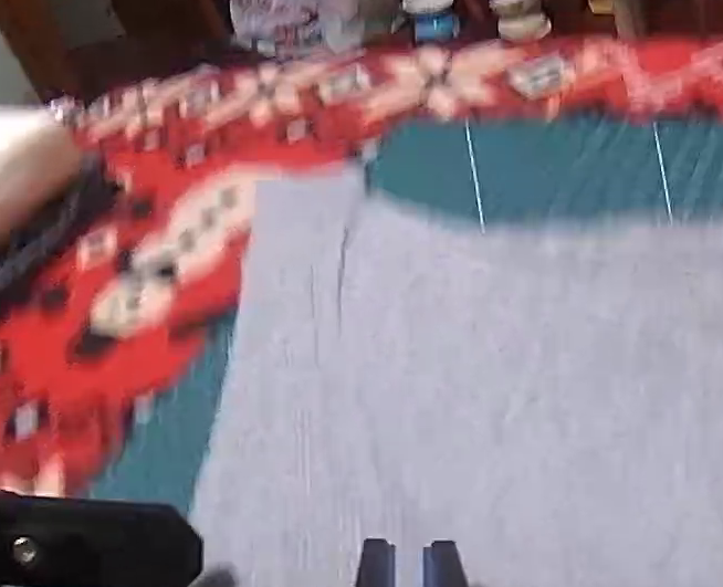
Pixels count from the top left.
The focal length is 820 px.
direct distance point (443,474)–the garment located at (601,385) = 4.7 cm
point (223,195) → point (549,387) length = 25.2 cm
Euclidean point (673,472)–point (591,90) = 24.7 cm
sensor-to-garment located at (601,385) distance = 20.7 cm
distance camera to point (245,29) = 217.6 cm
